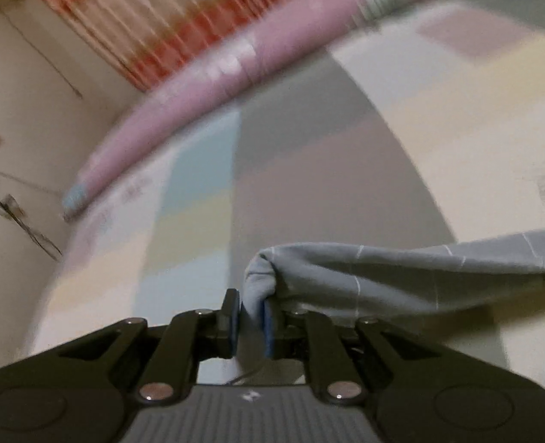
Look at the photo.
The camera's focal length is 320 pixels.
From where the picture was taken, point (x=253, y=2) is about 1775 mm away.
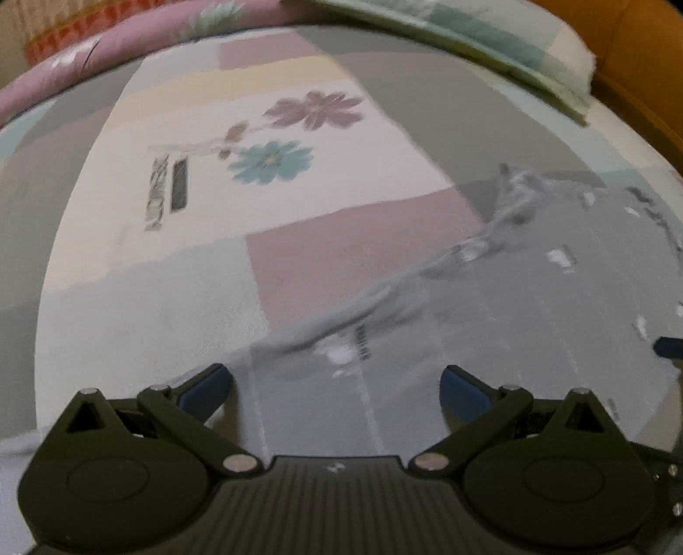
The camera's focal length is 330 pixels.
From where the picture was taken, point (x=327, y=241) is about 213 mm away.
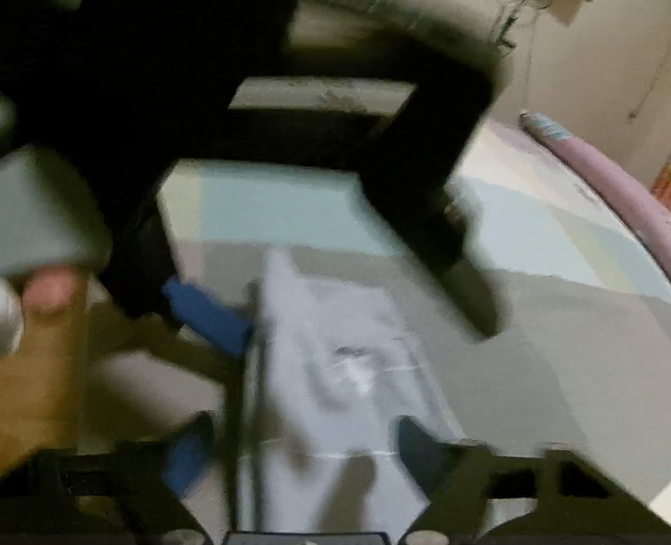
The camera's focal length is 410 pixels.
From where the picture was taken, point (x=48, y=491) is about 56 mm away.
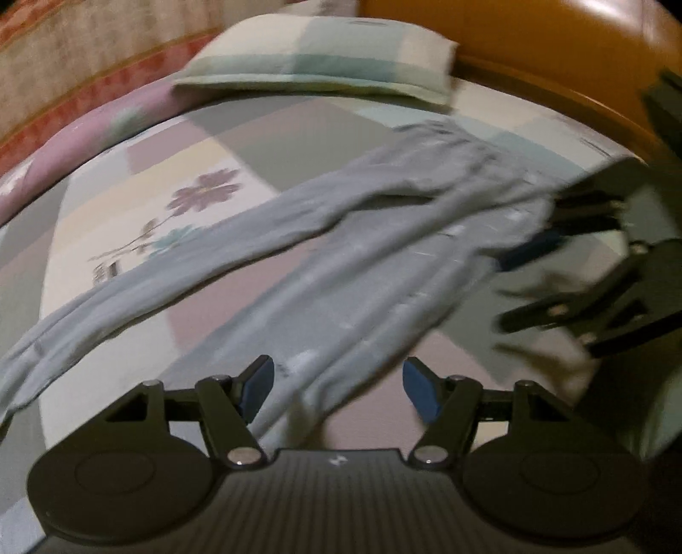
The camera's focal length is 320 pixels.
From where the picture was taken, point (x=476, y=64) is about 679 mm away.
